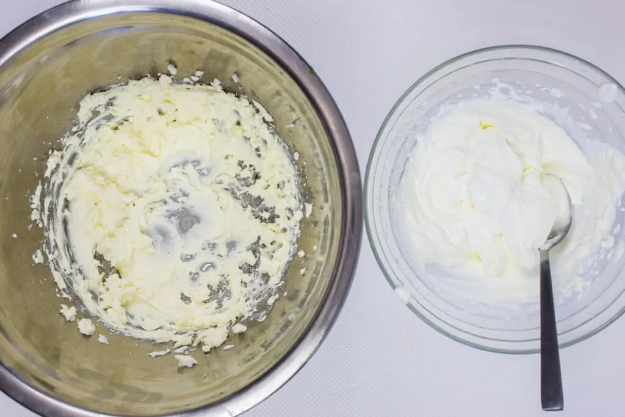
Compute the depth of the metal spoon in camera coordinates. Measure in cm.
48.7
